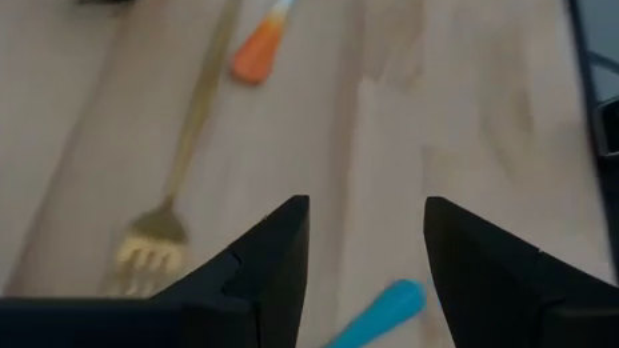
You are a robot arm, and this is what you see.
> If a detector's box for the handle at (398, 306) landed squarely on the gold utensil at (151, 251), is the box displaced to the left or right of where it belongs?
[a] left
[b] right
[a]
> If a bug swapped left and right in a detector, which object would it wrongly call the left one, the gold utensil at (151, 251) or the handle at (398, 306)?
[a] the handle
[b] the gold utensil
[a]
